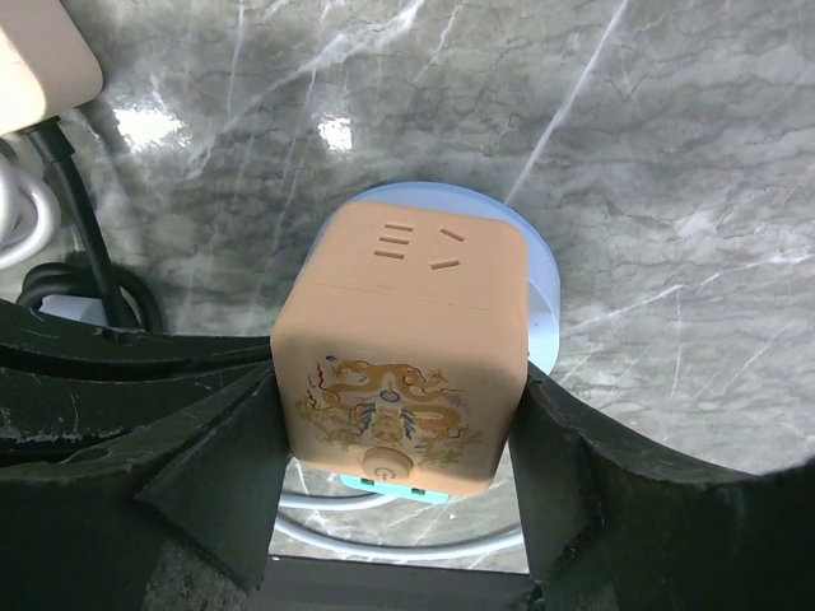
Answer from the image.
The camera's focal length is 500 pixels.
> need distance the marbled grey desk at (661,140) to the orange cube adapter at (401,344)
0.127 m
> What gripper opening do I need for the orange cube adapter?
0.056 m
> closer to camera: the marbled grey desk or the orange cube adapter?
The orange cube adapter
